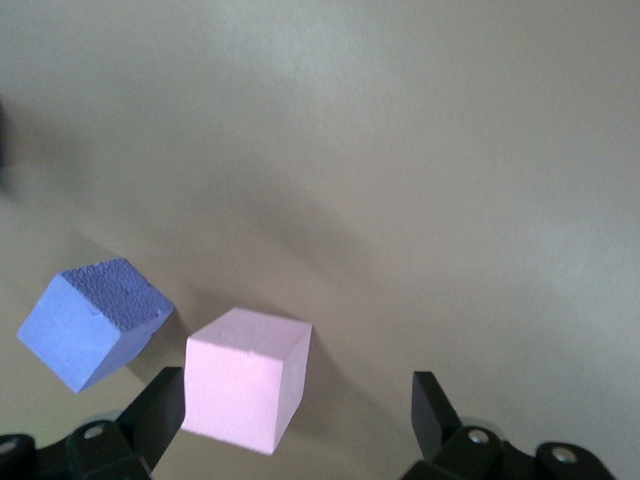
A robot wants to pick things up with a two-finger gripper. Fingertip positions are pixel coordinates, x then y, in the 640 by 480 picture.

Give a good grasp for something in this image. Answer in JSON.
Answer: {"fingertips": [[81, 260], [127, 376]]}

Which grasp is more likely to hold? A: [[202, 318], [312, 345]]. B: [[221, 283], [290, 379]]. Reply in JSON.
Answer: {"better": "A", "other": "finger_hits_object"}

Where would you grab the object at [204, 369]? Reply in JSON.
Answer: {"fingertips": [[203, 319], [307, 413]]}

